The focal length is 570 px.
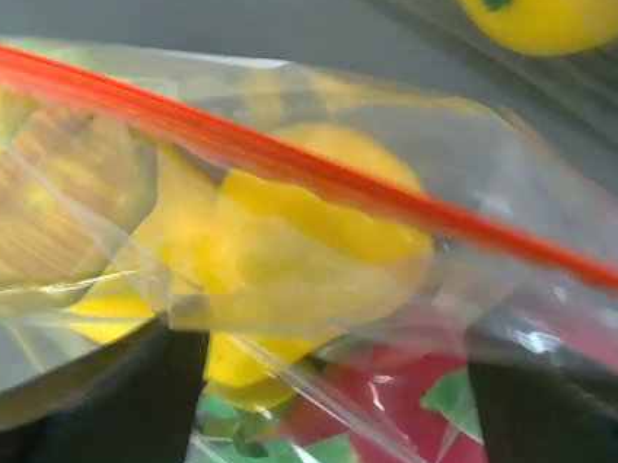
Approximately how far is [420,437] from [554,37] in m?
0.14

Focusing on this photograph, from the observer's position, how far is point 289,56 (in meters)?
0.26

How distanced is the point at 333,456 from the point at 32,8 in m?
0.26

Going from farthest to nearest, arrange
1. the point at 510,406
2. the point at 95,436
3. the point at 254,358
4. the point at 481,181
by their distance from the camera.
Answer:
the point at 481,181
the point at 254,358
the point at 510,406
the point at 95,436

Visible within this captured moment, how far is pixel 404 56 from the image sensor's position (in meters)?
0.25

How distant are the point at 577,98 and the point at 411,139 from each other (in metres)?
0.07

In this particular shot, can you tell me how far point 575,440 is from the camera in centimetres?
7.6

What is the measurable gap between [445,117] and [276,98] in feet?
0.24

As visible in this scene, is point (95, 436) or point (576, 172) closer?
point (95, 436)

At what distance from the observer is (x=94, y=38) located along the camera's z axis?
282 millimetres

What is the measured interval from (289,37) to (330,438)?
17.4 cm

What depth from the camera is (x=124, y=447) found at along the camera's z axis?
9.0 centimetres

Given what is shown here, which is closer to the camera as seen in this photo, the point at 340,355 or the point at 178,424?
the point at 178,424

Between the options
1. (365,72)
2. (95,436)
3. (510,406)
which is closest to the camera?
(95,436)

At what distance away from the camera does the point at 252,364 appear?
190mm

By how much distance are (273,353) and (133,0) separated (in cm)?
18.9

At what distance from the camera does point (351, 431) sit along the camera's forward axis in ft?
0.63

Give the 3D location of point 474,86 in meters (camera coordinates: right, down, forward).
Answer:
(0.072, -0.063, 0.243)

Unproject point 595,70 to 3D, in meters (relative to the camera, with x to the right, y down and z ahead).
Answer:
(0.116, -0.065, 0.222)

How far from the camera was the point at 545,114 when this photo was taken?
0.24 m

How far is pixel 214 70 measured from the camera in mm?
261

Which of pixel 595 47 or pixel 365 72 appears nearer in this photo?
pixel 595 47

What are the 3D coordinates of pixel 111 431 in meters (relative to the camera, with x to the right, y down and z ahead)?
(-0.029, 0.029, 0.085)
